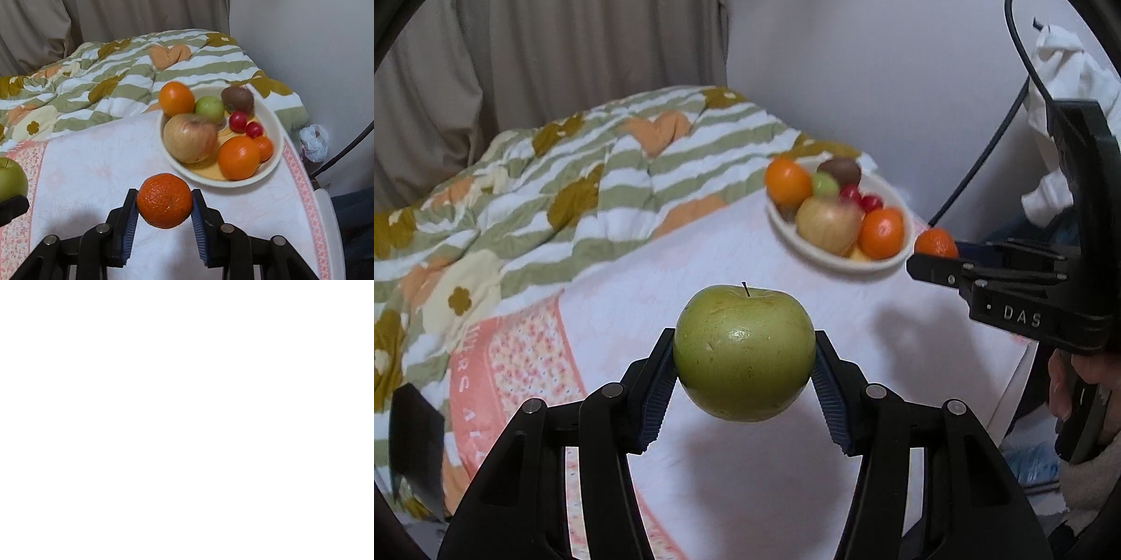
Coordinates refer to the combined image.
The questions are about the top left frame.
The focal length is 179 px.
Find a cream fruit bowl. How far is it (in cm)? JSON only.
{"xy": [275, 123], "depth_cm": 24.3}
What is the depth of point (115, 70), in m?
0.773
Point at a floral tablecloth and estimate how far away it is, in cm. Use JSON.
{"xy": [105, 172], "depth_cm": 27.5}
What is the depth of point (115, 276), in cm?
18.5
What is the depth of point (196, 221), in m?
0.098
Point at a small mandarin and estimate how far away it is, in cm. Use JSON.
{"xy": [165, 204], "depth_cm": 9.9}
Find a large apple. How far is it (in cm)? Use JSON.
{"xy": [190, 138], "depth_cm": 20.7}
